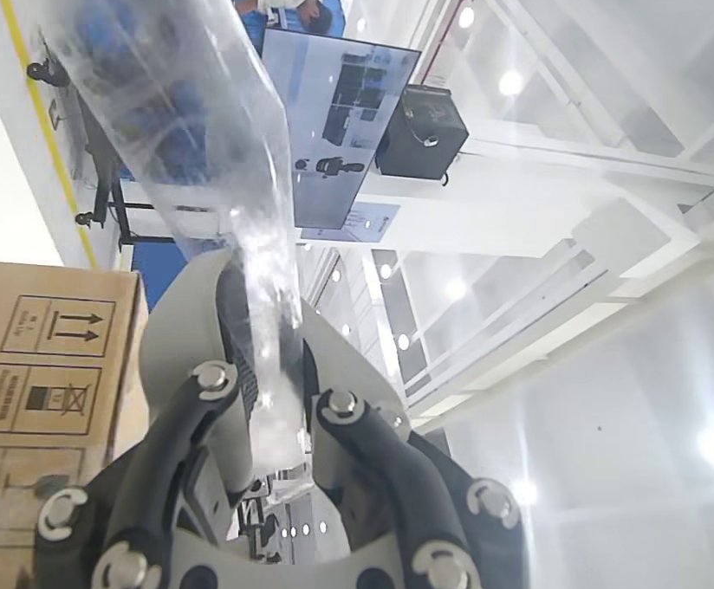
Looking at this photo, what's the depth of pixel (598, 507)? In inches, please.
about 166 inches

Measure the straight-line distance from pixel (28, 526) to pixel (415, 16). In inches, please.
about 235 inches

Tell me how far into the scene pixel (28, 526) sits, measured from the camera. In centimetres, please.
about 14 centimetres

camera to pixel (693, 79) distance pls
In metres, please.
about 3.51 metres

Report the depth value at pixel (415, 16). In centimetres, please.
about 498 centimetres

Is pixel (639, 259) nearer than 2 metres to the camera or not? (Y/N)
N

